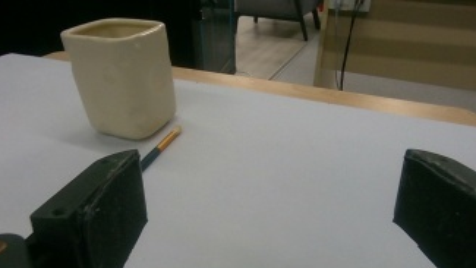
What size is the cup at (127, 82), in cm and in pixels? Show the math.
Real size ~ 13.8 cm
Edges: (108, 19), (145, 137)
Size in the image = sqrt((145 - 108)**2 + (137 - 19)**2) = 124 px
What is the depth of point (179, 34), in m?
1.55
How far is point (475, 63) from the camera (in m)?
1.29
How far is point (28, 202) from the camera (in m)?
0.27
